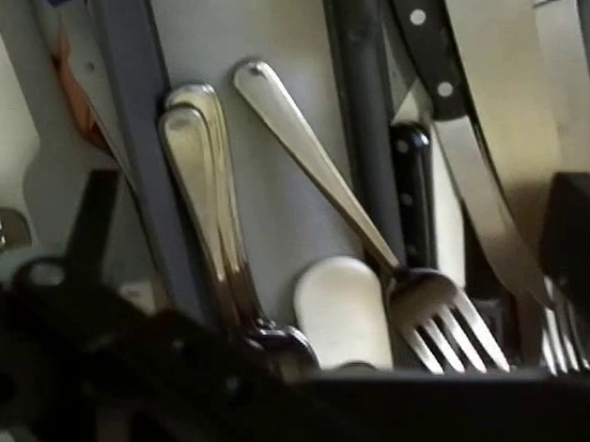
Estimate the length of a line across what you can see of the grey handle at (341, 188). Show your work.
Physical size ≈ 13.8 cm
Opposite edges: (241, 63), (400, 263)
Apparent size = sqrt((400 - 241)^2 + (263 - 63)^2) = 256 px
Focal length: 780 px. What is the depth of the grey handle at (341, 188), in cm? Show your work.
Depth = focal length * physical size / apparent size = 780 * 13.8 / 256 = 42.0 cm
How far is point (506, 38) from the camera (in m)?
0.368
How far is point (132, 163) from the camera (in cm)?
37.6
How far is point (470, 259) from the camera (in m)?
0.420
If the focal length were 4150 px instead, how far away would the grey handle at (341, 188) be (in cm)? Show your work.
Depth = focal length * physical size / apparent size = 4150 * 13.8 / 256 = 223.7 cm
